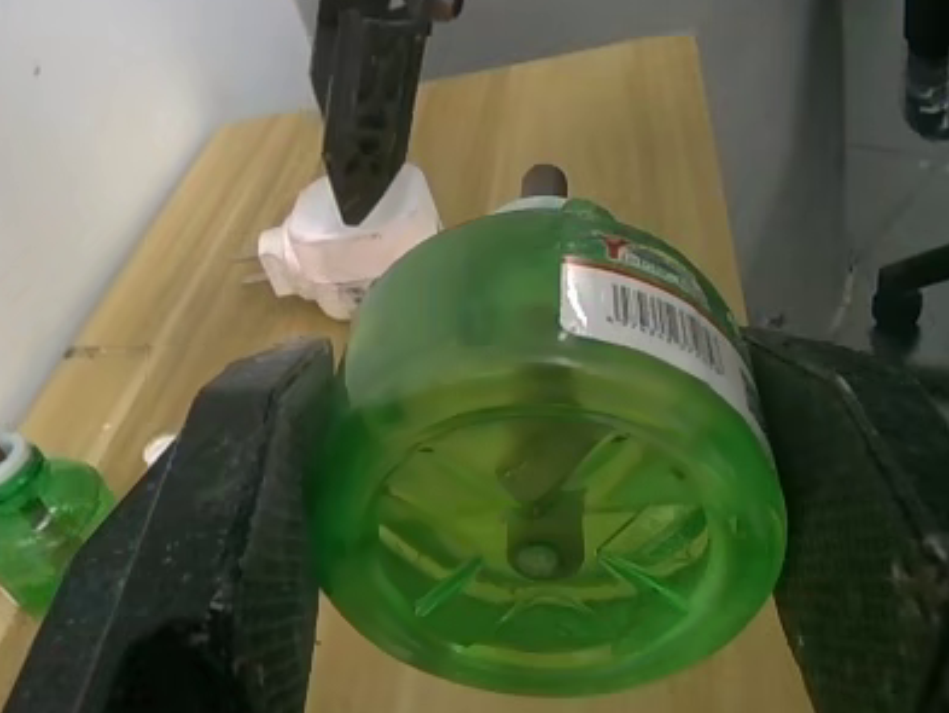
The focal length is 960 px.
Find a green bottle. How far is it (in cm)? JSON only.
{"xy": [544, 506], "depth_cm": 8.7}
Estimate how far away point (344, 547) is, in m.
0.09
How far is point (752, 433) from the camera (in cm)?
8.2
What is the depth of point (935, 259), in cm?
96.5
